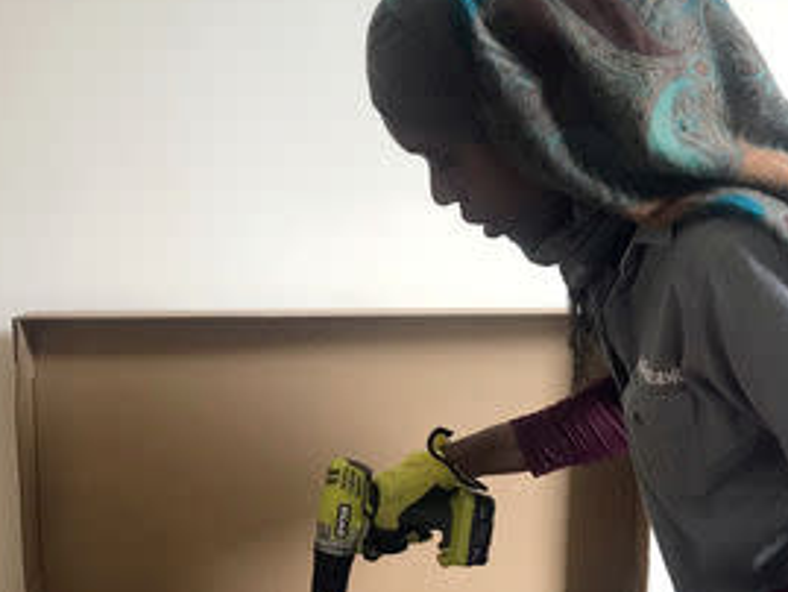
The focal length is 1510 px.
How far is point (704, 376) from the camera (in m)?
1.26
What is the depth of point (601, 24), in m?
1.19
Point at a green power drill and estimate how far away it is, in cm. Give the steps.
Location: (376, 540)
Edges: (311, 570), (481, 493)
Size in pixels = sqrt((481 - 311)**2 + (570 - 493)**2) = 187 px
Real size ~ 20.2 cm
Depth = focal length * real size / size in pixels = 1510 * 20.2 / 187 = 163.1 cm
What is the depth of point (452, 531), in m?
1.65
